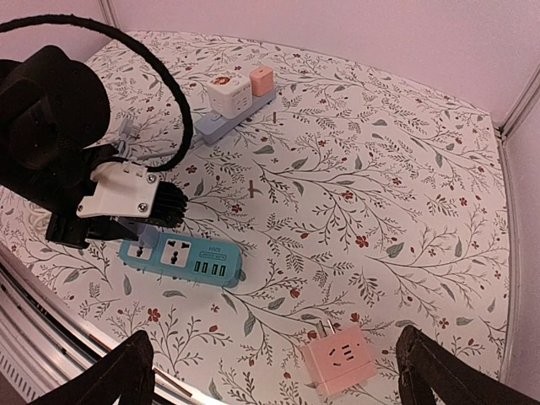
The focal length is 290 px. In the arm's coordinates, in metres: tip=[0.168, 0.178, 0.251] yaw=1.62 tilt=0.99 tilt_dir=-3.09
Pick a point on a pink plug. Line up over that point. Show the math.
Pink plug: pixel (338, 359)
Going straight down, the gripper lands at: (276, 358)
Error right in the image ≈ 0.061 m
Error up in the image ≈ -0.005 m
Image right, in the arm's axes = (cos(yaw), sin(yaw)) = (cos(1.62), sin(1.62)) = (-0.049, 0.999)
Image up, in the arm's axes = (-sin(yaw), cos(yaw)) = (-0.999, -0.049)
Move = error right × image right + error up × image up = 0.061 × (-0.049, 0.999) + (-0.005) × (-0.999, -0.049) = (0.002, 0.061) m
Target = tip + move = (0.168, 0.178) + (0.002, 0.061) = (0.170, 0.239) m
Length of the move = √(0.002² + 0.061²) = 0.061 m
Lined up to begin with (within 0.02 m)? 0.061 ≥ 0.02, so no
